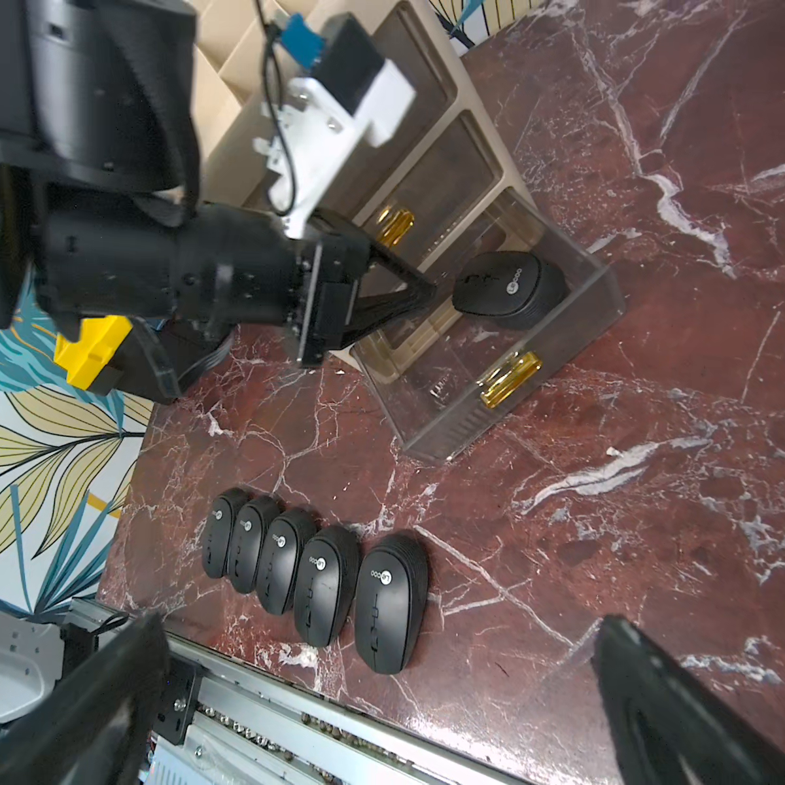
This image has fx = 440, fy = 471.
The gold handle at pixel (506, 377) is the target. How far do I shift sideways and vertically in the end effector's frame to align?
3.7 in right, 2.0 in down.
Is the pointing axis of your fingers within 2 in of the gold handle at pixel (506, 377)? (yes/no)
No.
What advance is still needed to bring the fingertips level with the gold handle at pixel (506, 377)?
9.0 in.
